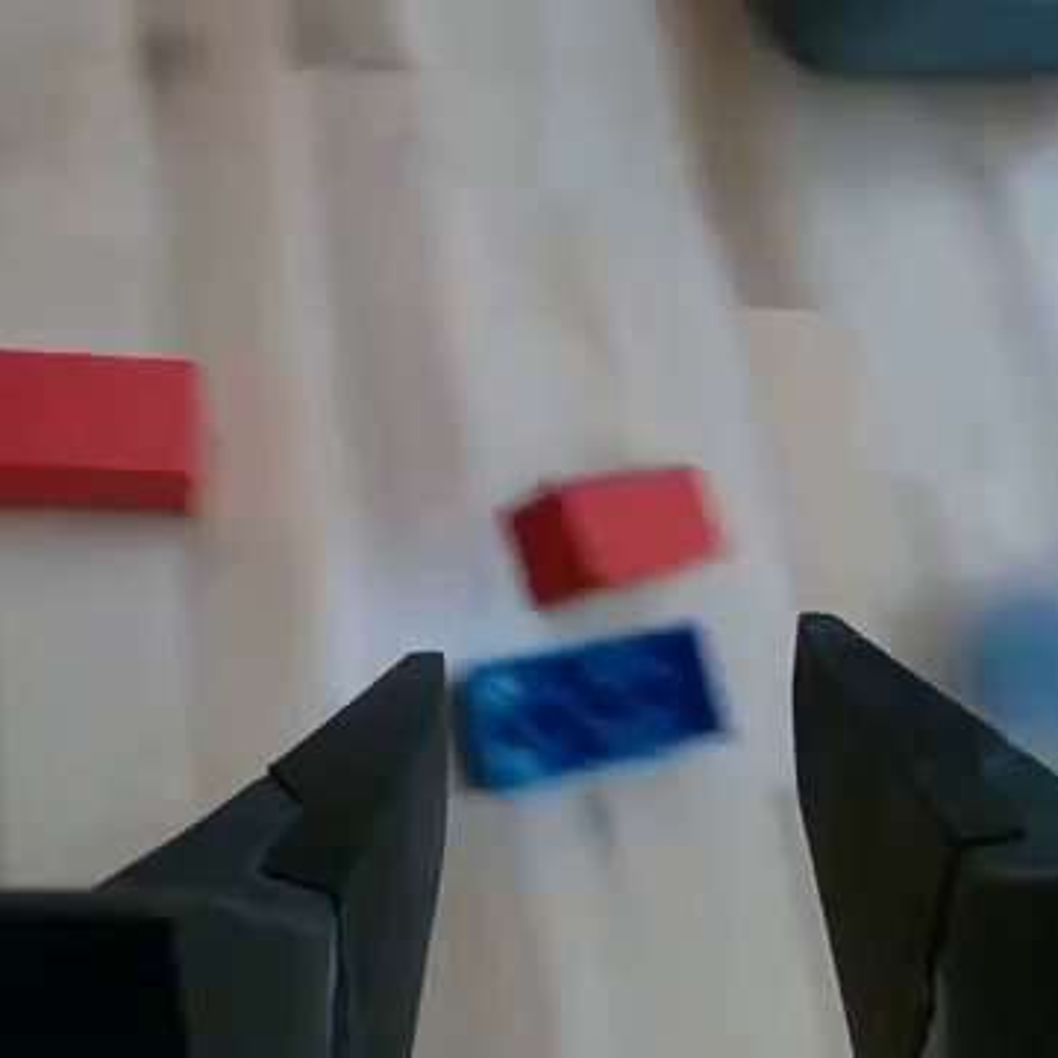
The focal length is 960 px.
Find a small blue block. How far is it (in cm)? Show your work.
Position in the image: (601, 703)
Endpoints: (570, 646), (598, 766)
Size in pixels = √((598 − 570)² + (766 − 646)²) = 123 px
Real size ≈ 3.0 cm
Distance from the camera = focal length × real size ÷ size in pixels = 960 × 3.0 ÷ 123 = 23.4 cm
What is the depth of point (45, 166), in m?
0.26
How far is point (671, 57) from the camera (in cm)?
33.0
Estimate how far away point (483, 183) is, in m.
0.30
